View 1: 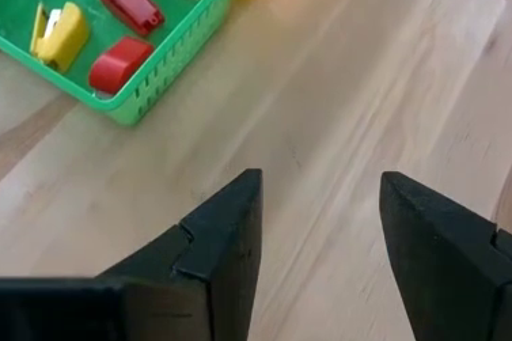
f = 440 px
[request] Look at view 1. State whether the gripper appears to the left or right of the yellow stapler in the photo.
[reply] Right.
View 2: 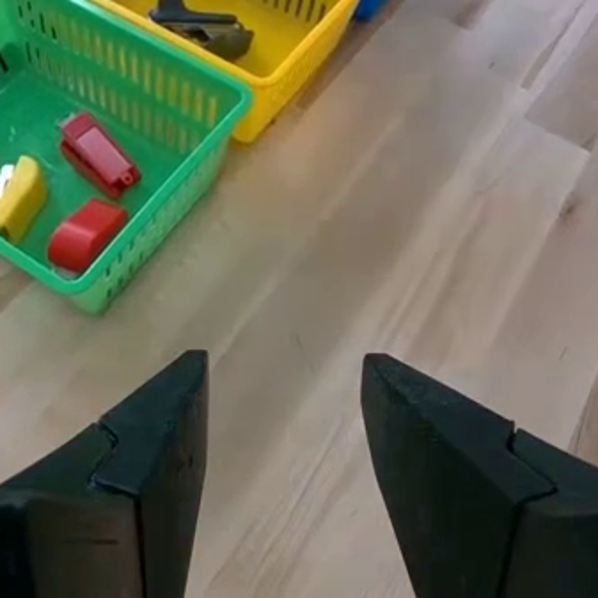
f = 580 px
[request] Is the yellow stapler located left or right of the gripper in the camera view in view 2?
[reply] Left.
